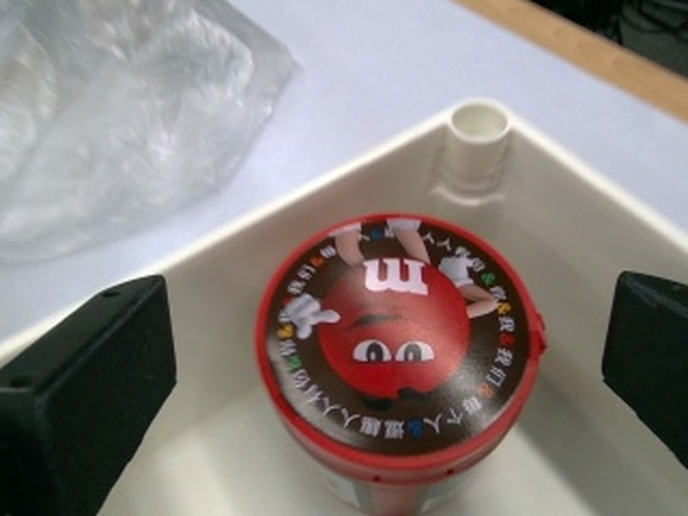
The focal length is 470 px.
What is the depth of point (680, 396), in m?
0.075
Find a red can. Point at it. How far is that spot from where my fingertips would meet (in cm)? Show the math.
Where the fingertips would meet: at (382, 285), depth ~ 11.2 cm
Red can: at (400, 338), depth ~ 10.3 cm
Ahead = object depth - fingertip depth = 10.3 - 11.2 = -0.9 cm
Right of the fingertips ~ 0.3 cm
Down from the fingertips ~ 1.1 cm
Straight-line distance = sqrt(ahead**2 + right**2 + down**2) = sqrt((-0.9)**2 + 0.3**2 + 1.1**2) = 1.5 cm
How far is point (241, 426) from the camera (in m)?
0.171
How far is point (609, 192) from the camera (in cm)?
11.9
